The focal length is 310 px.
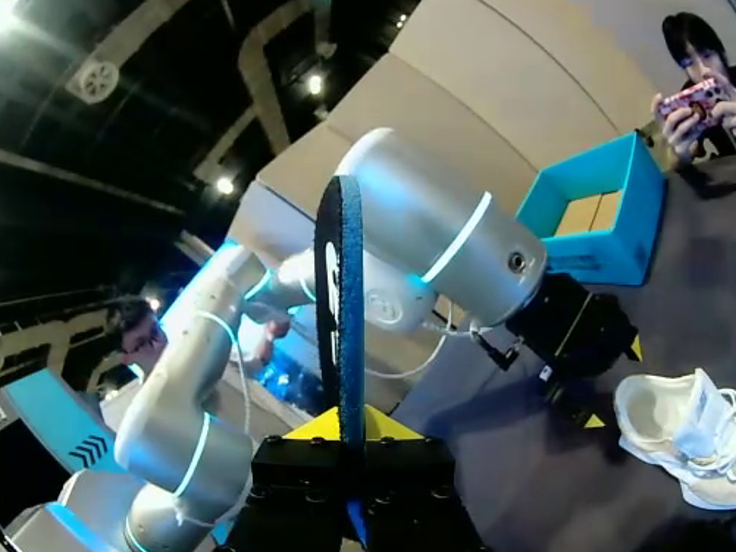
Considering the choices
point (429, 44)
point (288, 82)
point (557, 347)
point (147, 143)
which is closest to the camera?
point (557, 347)

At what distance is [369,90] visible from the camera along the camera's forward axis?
2.021 metres

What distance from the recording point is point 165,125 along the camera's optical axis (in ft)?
11.052

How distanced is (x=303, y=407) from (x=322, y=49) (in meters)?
5.443

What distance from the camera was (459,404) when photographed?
27.30 inches

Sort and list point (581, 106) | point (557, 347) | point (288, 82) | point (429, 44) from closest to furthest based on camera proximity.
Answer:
point (557, 347) → point (581, 106) → point (429, 44) → point (288, 82)

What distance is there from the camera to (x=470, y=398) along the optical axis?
670 millimetres

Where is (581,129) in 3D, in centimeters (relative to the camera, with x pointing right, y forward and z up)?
(157.5, 169.5, 109.8)

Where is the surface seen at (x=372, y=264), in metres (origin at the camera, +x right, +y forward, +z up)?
(0.004, 0.252, 0.009)

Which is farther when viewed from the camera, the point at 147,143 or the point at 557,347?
the point at 147,143

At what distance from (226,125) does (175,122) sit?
1.024m

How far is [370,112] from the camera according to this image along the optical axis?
205.3 centimetres

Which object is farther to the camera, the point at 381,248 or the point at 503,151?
the point at 503,151

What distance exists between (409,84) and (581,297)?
2.324m

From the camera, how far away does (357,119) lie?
2.065 meters

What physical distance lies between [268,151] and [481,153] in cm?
435.8

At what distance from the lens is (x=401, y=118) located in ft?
6.764

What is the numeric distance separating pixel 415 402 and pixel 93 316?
6336 millimetres

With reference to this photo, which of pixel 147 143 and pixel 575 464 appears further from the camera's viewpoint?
pixel 147 143

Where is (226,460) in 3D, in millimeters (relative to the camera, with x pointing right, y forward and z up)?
(-166, 291, -217)

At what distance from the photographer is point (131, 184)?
360.0 cm

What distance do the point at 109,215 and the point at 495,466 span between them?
215.79 inches

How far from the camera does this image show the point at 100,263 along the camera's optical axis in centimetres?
386.3
